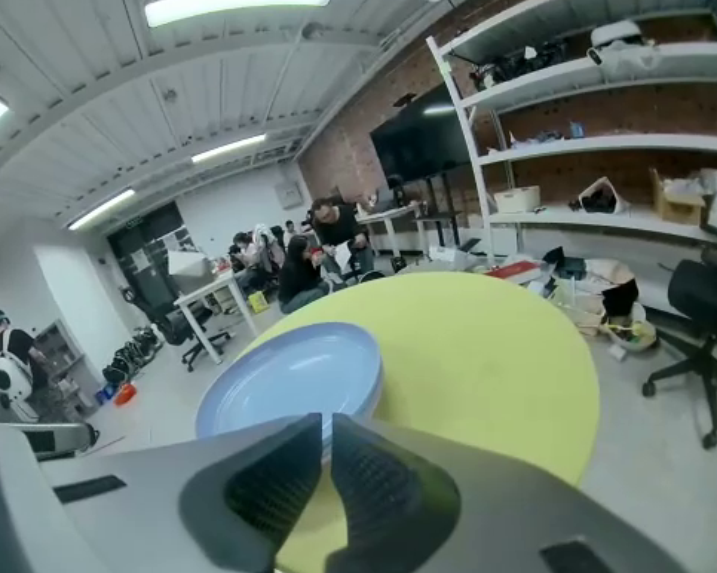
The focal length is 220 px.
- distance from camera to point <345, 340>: 1.1 feet.
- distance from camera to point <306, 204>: 17.6 feet.
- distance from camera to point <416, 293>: 1.6 feet.
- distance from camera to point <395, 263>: 7.8 feet.
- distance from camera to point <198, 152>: 8.8 feet.
